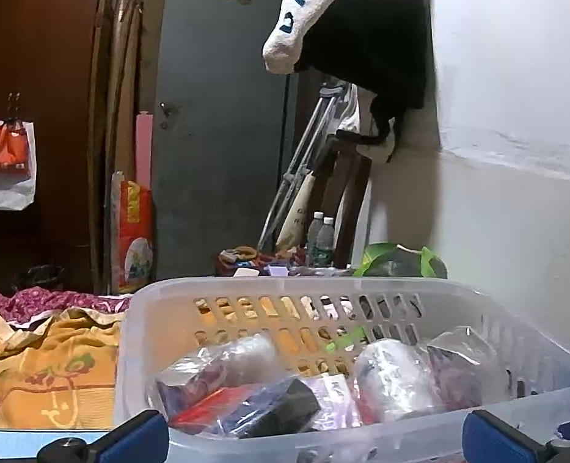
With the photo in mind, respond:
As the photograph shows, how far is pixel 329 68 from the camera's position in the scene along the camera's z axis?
3.905ft

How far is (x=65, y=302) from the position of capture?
3.569 feet

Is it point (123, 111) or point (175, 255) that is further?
point (175, 255)

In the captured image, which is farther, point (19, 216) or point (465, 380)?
point (19, 216)

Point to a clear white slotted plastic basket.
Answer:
[546, 365]

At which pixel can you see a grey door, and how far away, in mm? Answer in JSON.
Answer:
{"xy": [215, 110], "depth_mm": 2584}

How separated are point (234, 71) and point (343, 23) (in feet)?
5.110

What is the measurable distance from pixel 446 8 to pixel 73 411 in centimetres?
136.0

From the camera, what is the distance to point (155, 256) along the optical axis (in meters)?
2.628

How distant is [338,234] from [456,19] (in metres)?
0.851

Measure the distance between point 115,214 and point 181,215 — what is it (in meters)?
0.416

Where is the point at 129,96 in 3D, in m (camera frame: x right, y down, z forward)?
(-0.886, -0.798, 2.426)

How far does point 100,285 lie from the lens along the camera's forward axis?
2.329 meters

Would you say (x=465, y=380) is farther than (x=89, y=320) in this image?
No

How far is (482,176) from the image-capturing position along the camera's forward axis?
103.8cm

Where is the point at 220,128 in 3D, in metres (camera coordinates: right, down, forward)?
(-0.380, -0.611, 2.613)

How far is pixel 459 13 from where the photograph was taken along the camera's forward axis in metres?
1.110

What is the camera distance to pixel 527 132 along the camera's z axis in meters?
0.893

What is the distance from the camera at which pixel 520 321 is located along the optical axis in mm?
315
